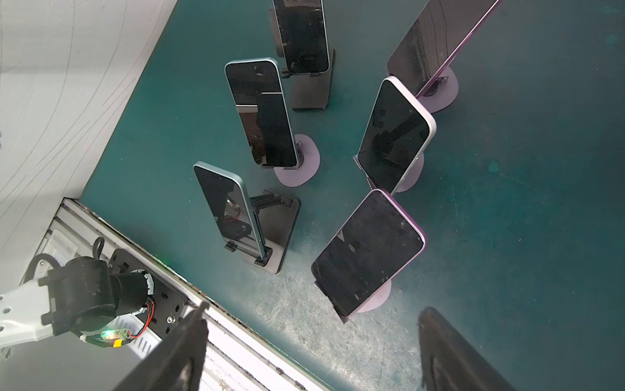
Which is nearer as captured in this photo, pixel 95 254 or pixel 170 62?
pixel 95 254

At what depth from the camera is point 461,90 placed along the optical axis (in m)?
0.389

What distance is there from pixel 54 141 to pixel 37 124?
0.042m

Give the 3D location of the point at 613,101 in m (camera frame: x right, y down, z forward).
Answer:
(0.377, -0.111, 0.328)

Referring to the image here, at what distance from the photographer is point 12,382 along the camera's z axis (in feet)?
1.864

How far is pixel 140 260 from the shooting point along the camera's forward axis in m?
0.520

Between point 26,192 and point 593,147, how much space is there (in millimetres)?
964

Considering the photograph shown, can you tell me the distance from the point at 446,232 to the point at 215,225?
1.213 ft

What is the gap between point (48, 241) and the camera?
616 mm

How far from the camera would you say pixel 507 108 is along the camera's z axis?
366mm

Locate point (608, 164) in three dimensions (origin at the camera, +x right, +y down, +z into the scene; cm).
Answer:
(35.5, -3.6, 32.2)

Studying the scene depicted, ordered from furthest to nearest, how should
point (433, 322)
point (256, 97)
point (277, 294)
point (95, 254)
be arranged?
point (95, 254)
point (277, 294)
point (256, 97)
point (433, 322)

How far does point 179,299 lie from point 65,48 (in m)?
0.519

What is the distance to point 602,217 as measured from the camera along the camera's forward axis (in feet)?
1.040

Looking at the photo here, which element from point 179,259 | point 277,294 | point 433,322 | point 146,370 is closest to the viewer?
point 146,370

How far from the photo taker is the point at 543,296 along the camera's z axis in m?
0.325

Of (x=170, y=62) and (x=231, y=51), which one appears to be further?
(x=170, y=62)

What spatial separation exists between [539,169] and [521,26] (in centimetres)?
20.3

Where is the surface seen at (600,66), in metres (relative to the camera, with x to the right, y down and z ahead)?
(0.374, -0.158, 0.338)

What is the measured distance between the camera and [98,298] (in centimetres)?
37.3

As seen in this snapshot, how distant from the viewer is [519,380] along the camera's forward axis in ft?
1.055

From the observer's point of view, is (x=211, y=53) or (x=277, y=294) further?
(x=211, y=53)

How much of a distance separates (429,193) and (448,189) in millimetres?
25
